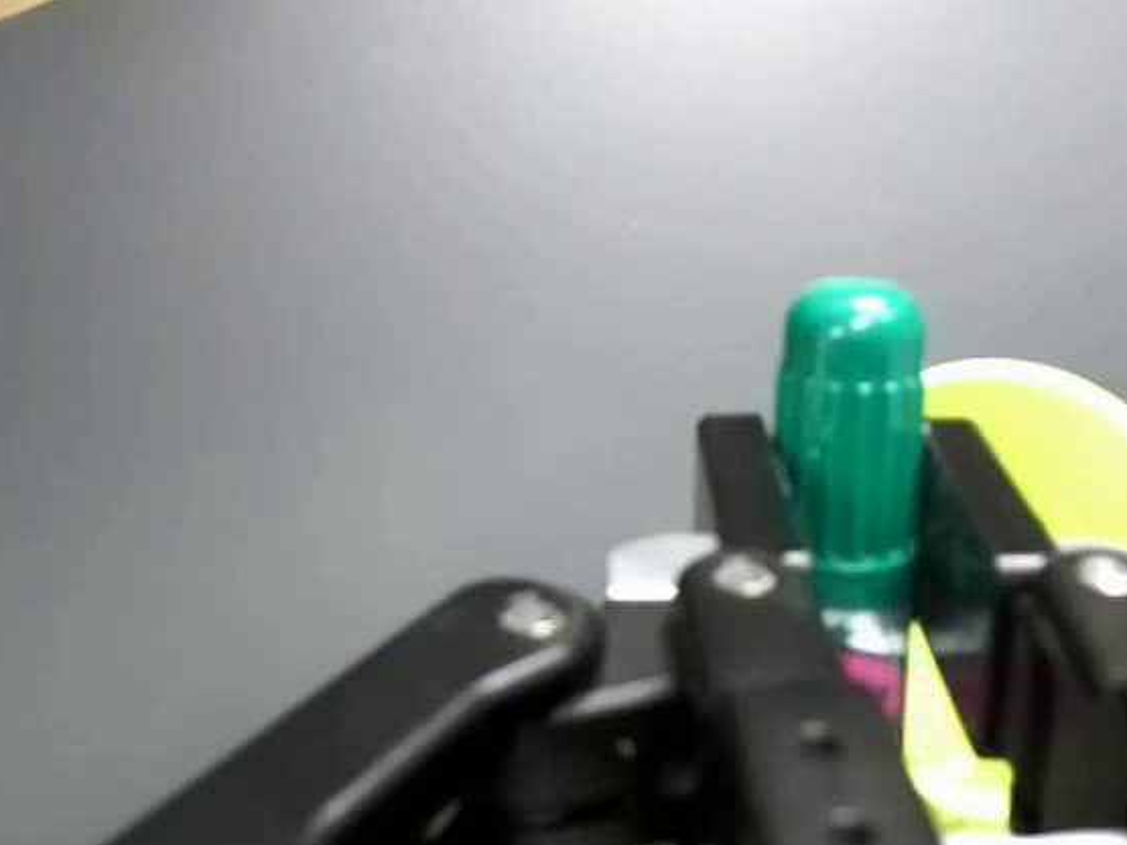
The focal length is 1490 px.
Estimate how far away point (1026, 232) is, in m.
0.41
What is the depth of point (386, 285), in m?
0.38
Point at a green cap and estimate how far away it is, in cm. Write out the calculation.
Location: (847, 423)
Edges: (841, 610), (854, 279)
Apparent size = sqrt((854 - 841)**2 + (610 - 279)**2) = 331 px
True size ~ 3.6 cm
Distance from the camera = focal length * true size / apparent size = 1490 * 3.6 / 331 = 16.2 cm
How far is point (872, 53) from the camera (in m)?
0.42
